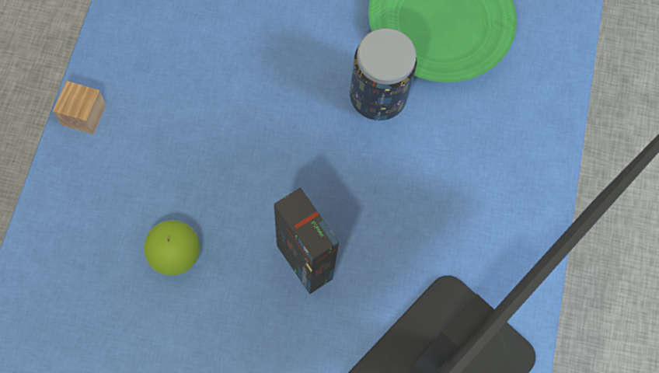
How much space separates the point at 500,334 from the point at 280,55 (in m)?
0.508

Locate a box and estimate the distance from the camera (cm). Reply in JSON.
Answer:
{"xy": [305, 240], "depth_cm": 102.7}

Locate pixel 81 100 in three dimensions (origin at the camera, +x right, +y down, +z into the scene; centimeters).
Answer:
(-34.0, -11.8, 122.1)

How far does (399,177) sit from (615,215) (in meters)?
1.125

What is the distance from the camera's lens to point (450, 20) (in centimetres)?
133.6

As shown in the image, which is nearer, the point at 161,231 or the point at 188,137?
the point at 161,231

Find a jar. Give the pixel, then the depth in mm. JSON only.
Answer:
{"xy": [382, 74], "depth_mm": 1162}

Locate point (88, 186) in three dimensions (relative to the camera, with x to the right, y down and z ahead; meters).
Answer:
(-0.333, 0.001, 1.231)

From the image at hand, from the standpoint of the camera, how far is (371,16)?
131.5cm

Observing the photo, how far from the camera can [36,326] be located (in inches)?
45.80

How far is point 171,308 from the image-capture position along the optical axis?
1178 millimetres

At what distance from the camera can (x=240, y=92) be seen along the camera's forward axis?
128.8 cm

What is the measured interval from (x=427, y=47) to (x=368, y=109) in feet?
0.494

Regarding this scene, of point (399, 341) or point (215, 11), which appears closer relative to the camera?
point (399, 341)

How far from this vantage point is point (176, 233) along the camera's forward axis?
1145 mm

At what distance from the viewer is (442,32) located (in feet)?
4.361

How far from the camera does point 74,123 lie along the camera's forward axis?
4.063ft

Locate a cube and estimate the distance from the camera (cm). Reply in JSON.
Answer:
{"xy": [79, 107], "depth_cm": 121.8}

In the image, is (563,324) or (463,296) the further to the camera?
(563,324)

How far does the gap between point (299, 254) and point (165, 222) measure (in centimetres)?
19.8
